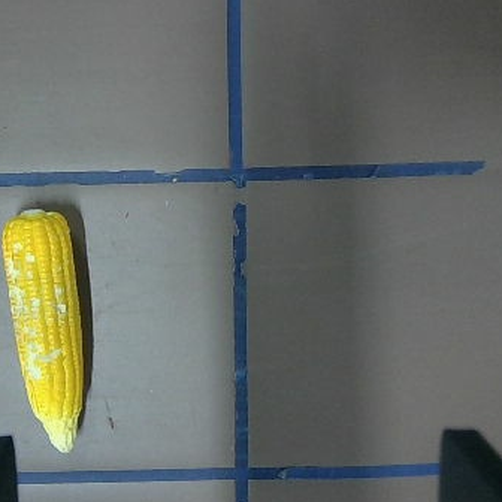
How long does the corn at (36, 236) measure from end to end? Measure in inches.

7.3 inches

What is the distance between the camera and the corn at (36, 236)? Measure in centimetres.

48.7 centimetres

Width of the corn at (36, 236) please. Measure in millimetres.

47 millimetres

